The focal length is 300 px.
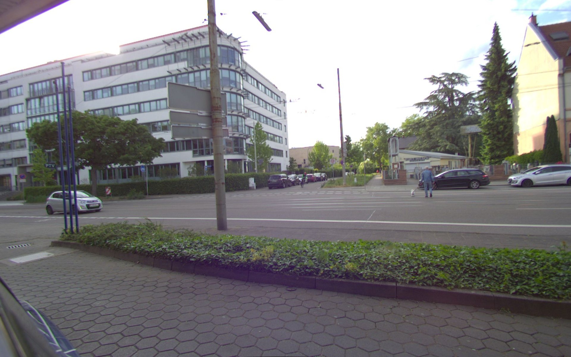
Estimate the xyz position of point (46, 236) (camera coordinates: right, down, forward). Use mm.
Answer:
(-8028, 1975, 10164)

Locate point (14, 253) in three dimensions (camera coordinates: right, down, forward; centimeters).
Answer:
(-669, 185, 745)

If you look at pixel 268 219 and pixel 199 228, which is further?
pixel 268 219

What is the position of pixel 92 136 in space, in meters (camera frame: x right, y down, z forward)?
(-18.76, -4.01, 29.51)

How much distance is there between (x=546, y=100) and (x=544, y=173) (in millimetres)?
12784

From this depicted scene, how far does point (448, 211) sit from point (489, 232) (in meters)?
3.33

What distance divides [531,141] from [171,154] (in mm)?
44617

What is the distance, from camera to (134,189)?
116 feet

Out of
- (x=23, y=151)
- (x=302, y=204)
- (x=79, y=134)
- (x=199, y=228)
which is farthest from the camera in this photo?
(x=23, y=151)

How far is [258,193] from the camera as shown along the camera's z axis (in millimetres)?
29713

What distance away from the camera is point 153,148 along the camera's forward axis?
32677 millimetres

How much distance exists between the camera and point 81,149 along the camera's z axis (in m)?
30.0

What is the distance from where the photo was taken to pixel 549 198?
519 inches

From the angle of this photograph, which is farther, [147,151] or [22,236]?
[147,151]

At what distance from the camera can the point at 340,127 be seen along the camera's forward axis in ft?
100

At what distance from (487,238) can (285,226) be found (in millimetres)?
5705

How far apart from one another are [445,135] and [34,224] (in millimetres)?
73123

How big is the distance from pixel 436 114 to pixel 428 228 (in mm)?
77566

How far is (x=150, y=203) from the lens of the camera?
958 inches

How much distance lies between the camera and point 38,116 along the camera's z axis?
2003 inches

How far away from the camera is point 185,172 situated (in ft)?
142

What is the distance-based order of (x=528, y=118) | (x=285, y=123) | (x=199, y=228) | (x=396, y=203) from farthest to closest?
(x=285, y=123), (x=528, y=118), (x=396, y=203), (x=199, y=228)
